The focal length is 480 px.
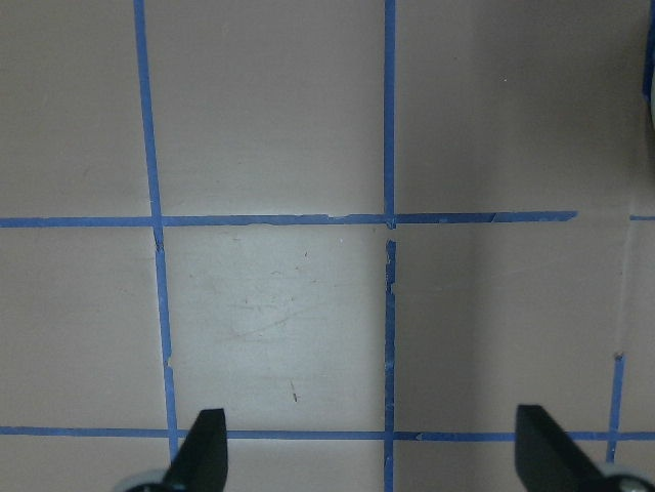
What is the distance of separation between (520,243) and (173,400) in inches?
14.44

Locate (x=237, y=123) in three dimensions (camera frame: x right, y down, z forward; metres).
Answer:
(-0.088, -0.108, 0.428)

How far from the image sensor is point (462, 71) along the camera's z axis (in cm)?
41.2

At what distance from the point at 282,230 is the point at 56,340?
252mm

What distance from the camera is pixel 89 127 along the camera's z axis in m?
0.43

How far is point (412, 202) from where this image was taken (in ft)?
1.42

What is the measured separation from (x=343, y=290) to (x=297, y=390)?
0.363ft

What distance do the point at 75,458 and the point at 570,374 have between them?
1.653 ft

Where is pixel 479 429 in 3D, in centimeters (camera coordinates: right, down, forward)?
(14.1, 18.2, 47.0)

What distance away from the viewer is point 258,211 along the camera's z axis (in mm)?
440

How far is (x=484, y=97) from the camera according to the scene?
415 millimetres

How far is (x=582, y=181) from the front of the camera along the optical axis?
1.389 ft

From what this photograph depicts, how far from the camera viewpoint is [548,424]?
0.393ft

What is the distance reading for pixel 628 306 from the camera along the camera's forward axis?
441 millimetres

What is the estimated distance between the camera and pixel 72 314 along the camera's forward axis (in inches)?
18.29

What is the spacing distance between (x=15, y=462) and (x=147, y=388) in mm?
172

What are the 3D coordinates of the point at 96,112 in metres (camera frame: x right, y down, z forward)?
(-0.215, -0.119, 0.430)

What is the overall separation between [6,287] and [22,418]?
0.14 metres
